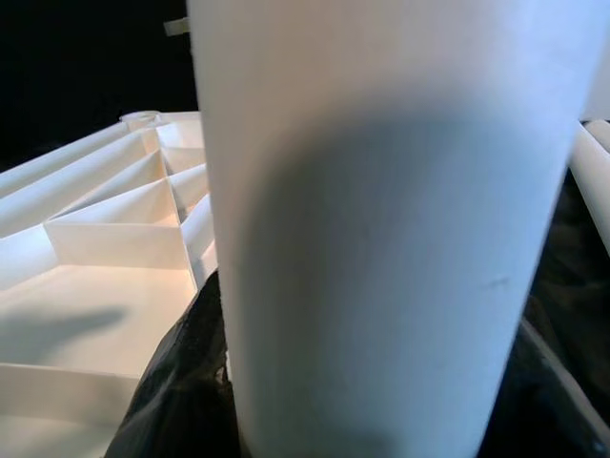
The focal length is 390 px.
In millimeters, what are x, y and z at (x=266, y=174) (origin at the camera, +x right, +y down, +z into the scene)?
(-5, -6, 49)

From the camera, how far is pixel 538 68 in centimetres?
4.5

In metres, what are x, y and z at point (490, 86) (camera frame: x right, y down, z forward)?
(0.022, -0.016, 0.045)

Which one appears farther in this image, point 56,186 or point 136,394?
point 56,186

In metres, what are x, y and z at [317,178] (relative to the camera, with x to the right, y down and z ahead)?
(0.002, -0.006, 0.048)

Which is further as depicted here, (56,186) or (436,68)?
(56,186)

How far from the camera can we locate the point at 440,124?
4.6 centimetres

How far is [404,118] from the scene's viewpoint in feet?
0.149

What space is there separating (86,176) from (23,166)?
55 millimetres

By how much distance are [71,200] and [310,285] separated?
13.35 inches

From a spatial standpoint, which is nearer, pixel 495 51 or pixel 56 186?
pixel 495 51

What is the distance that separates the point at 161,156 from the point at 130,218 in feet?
0.439

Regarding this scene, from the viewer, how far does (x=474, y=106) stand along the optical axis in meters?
0.045

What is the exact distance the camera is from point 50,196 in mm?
321

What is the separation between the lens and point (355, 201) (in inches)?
1.90

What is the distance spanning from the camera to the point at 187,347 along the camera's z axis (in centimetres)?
6.3

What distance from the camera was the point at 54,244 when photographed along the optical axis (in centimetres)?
25.9

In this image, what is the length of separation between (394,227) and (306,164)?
0.014 meters

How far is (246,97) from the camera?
47mm

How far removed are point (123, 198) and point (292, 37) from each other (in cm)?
28.3

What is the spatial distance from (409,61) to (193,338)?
53mm
